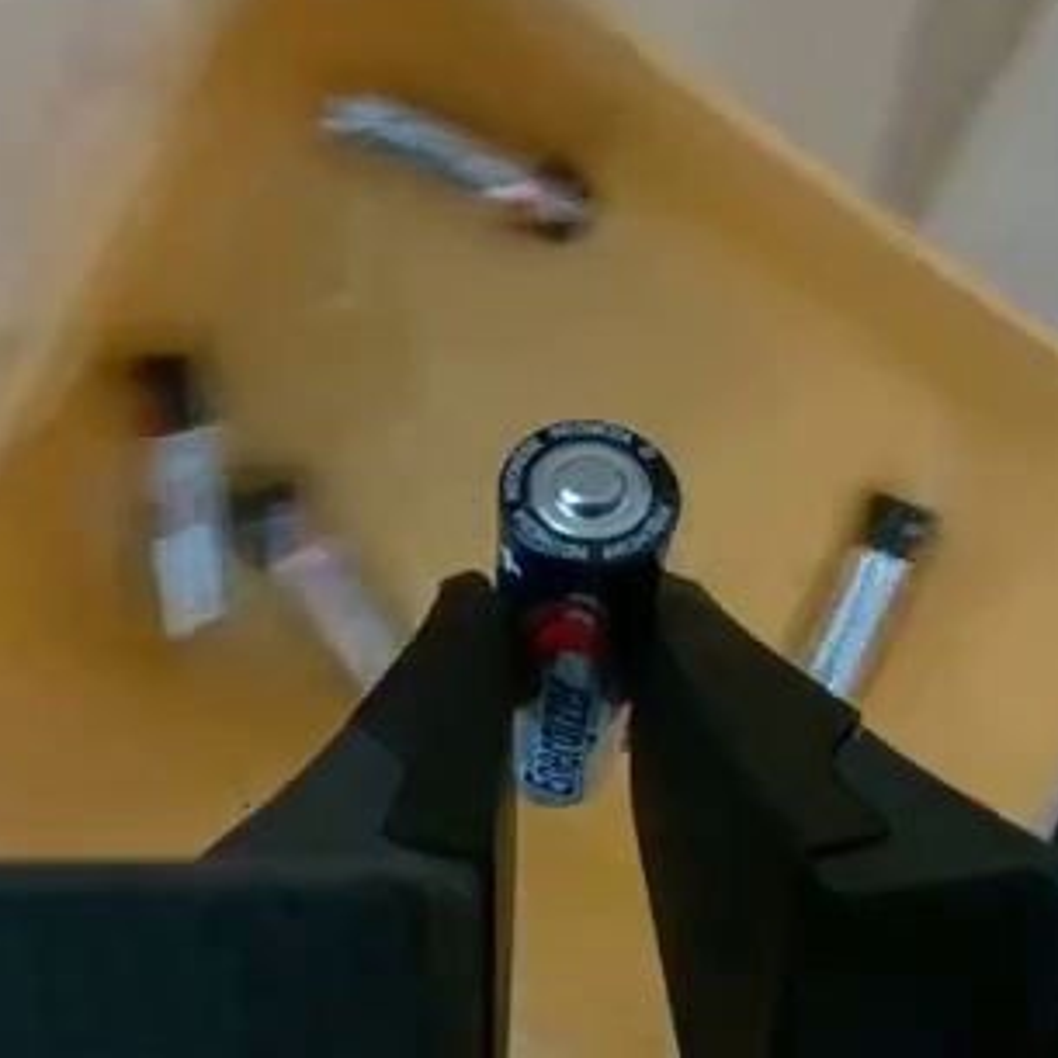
Question: How wide is the battery at [591, 487] from the gripper's point of view, in centimeters?
Answer: I'd say 1.2 cm.

Question: Give me the range from the camera to the battery at [591, 487]. [centimeters]
Answer: It's about 9.0 cm away.

Question: From this vantage point, how far off is the yellow tray, in centimeters?
Answer: Its depth is about 23.9 cm.

